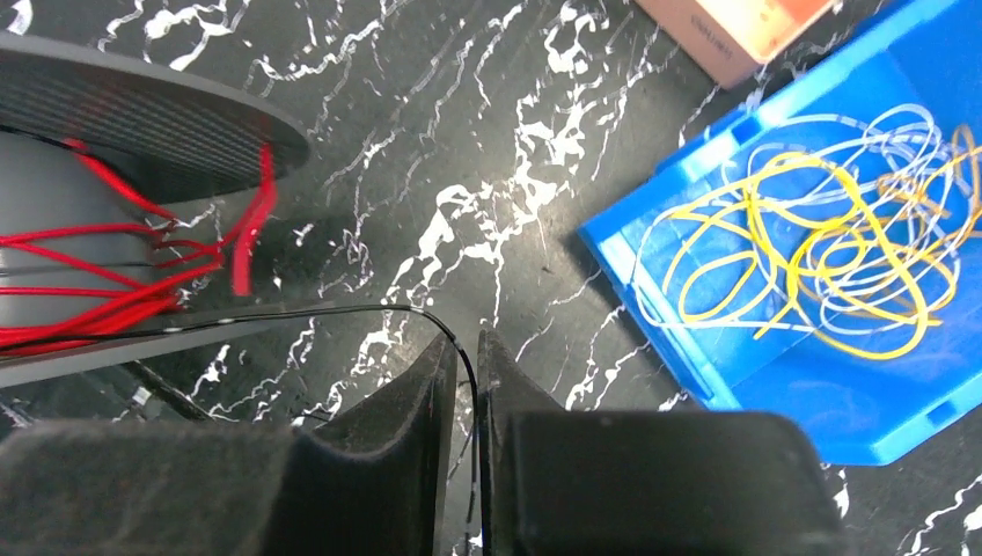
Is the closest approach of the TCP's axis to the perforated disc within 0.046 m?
Nope.
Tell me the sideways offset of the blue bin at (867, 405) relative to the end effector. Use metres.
0.179 m to the right.
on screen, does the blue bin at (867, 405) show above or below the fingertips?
Below.
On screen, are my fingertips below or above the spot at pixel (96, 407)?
Above.
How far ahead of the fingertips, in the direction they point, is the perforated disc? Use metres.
0.038 m.
